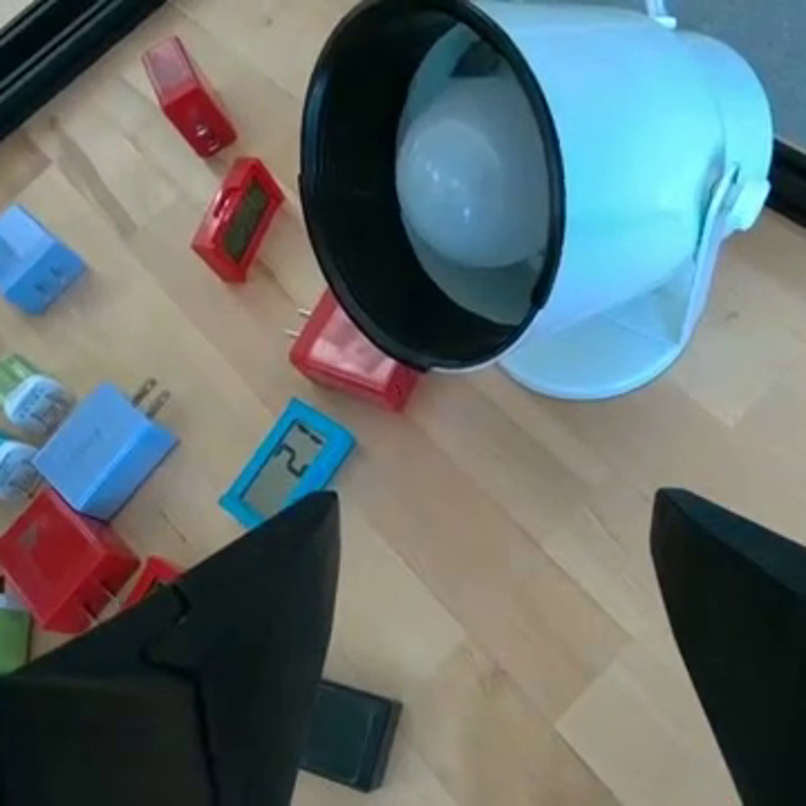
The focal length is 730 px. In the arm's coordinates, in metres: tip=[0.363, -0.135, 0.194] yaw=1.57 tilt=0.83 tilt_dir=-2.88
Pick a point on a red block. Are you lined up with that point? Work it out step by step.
Red block: at (63, 558)
Where the gripper would land if lowered straight down: (603, 657)
Gap right in the picture ≈ -0.244 m
Gap up in the picture ≈ 0.046 m
Picture right, in the arm's axes = (cos(yaw), sin(yaw)) = (cos(1.57), sin(1.57)) = (0.001, 1.000)
Picture up, in the arm's axes = (-sin(yaw), cos(yaw)) = (-1.000, 0.001)
Move = gap right × picture right + gap up × picture up = -0.244 × (0.001, 1.000) + 0.046 × (-1.000, 0.001) = (-0.046, -0.244) m
Goal = tip + move = (0.363, -0.135) + (-0.046, -0.244) = (0.317, -0.379) m
Length of the move = √((-0.046)² + (-0.244)²) = 0.248 m
Lined up (within 0.02 m)? 0.248 ≥ 0.02, so no
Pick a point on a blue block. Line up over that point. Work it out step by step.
Blue block: at (23, 258)
Where the gripper would land if lowered straight down: (603, 657)
Gap right in the picture ≈ -0.312 m
Gap up in the picture ≈ 0.226 m
Picture right, in the arm's axes = (cos(yaw), sin(yaw)) = (cos(1.57), sin(1.57)) = (0.001, 1.000)
Picture up, in the arm's axes = (-sin(yaw), cos(yaw)) = (-1.000, 0.001)
Move = gap right × picture right + gap up × picture up = -0.312 × (0.001, 1.000) + 0.226 × (-1.000, 0.001) = (-0.226, -0.312) m
Goal = tip + move = (0.363, -0.135) + (-0.226, -0.312) = (0.137, -0.447) m
Length of the move = √((-0.226)² + (-0.312)²) = 0.385 m
Lined up before the move (within 0.02 m)? 0.385 ≥ 0.02, so no
